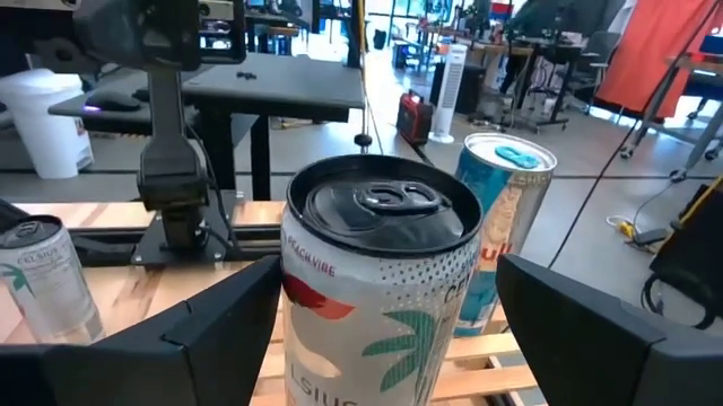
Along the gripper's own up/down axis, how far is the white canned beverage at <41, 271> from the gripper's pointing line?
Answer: down by 12cm
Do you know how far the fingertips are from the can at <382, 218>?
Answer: 2cm
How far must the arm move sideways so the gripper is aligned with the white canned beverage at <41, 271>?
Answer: left by 30cm
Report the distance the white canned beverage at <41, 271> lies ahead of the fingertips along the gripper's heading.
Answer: 19cm
